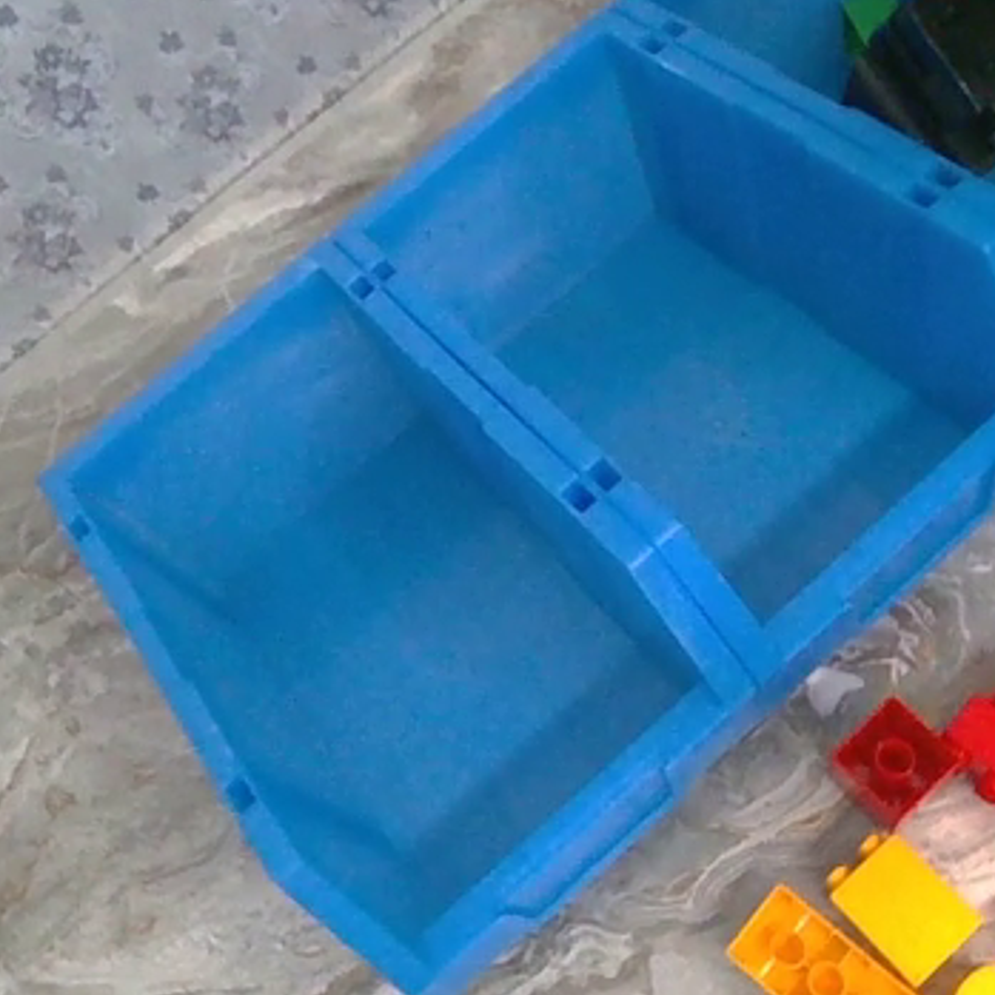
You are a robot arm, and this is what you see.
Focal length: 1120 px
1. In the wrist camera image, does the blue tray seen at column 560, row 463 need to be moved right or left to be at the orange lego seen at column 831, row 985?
right
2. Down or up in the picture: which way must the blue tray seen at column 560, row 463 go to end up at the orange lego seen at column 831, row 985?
down
